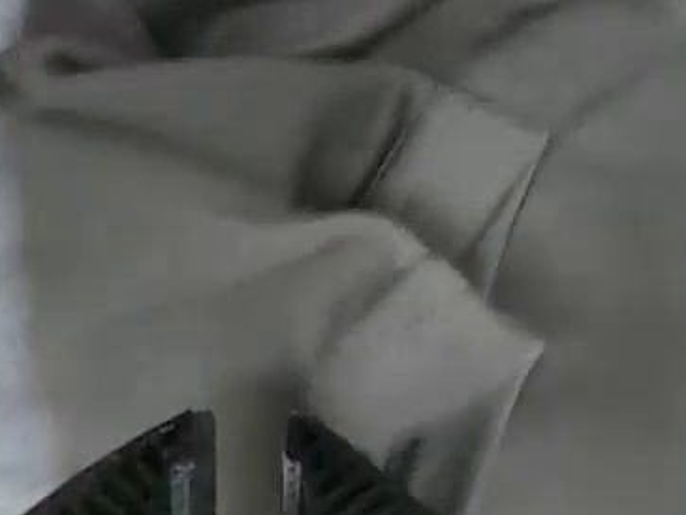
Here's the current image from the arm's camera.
### Estimate the distance from the camera to the green shirt near x=596, y=226. No need to be exact.
approx. 14 centimetres

### How far back from the lens is pixel x=608, y=297? No need to be exact.
approx. 15 centimetres

### Which of the two, pixel x=10, y=119 or pixel x=15, y=497, is further from the camera?
pixel x=15, y=497

### What is the true 3D distance from pixel x=15, y=497 to pixel x=510, y=344? No need to be exact.
approx. 10 centimetres

